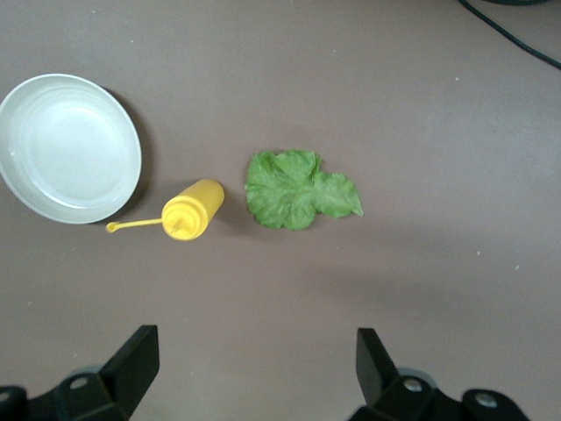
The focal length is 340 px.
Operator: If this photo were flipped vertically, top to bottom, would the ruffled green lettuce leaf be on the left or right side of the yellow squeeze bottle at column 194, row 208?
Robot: right
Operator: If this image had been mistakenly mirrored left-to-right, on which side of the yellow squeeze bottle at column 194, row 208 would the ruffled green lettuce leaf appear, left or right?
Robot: left
